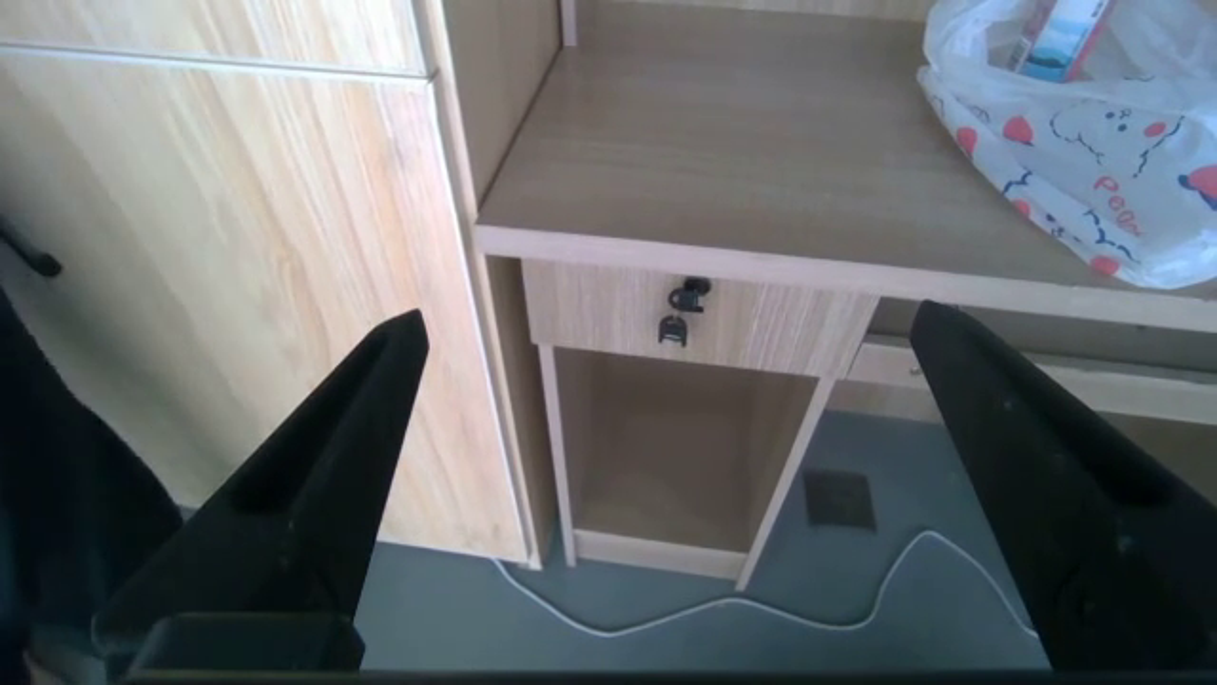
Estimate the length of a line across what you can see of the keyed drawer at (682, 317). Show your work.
True size ≈ 27.5 cm
Endpoints: (527, 300), (860, 337)
Size in the image = √((860 - 527)² + (337 - 300)²) = 335 px
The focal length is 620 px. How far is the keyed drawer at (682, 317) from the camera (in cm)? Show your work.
Distance from the camera = focal length × true size / size in the image = 620 × 27.5 / 335 = 50.9 cm
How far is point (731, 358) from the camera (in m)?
0.54
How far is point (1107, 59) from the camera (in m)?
0.52
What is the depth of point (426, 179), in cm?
43.1
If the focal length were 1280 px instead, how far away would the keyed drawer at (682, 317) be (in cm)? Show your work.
Distance from the camera = focal length × true size / size in the image = 1280 × 27.5 / 335 = 105.1 cm
